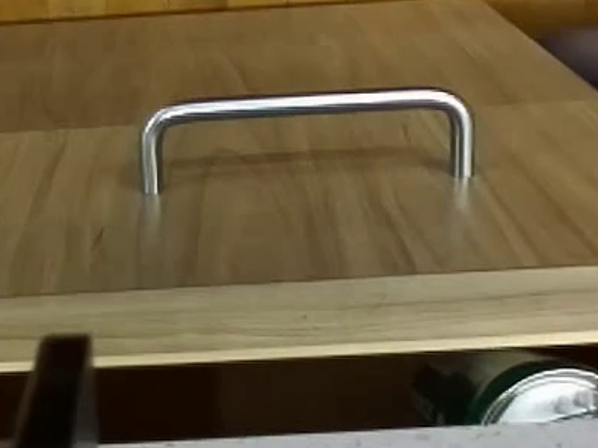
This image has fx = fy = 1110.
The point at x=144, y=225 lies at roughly 13.1in from the camera.
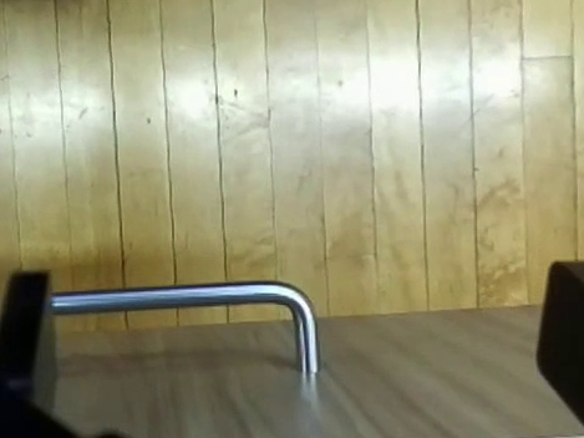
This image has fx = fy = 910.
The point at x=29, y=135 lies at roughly 37.4in from the camera.
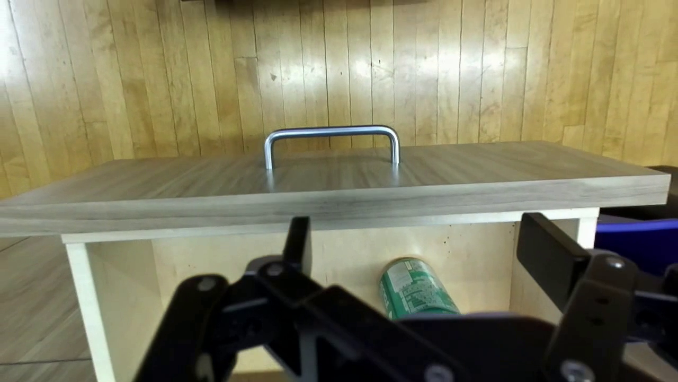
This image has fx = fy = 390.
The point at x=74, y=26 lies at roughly 36.0in from the camera.
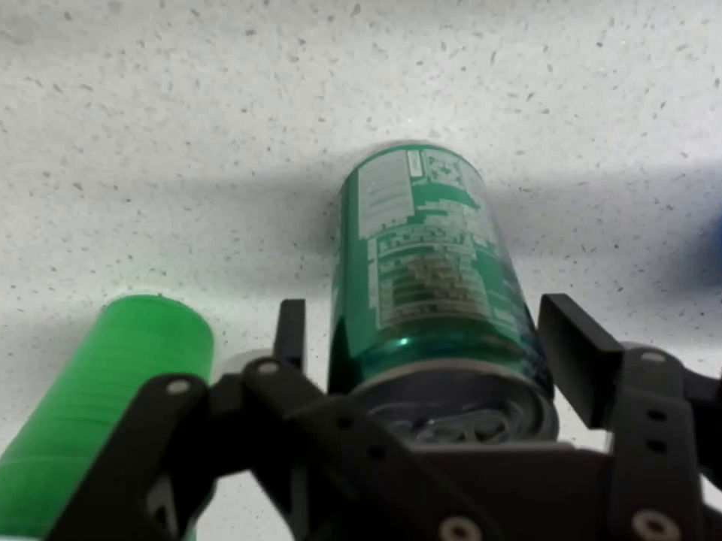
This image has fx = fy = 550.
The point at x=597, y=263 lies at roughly 9.1in from the camera.
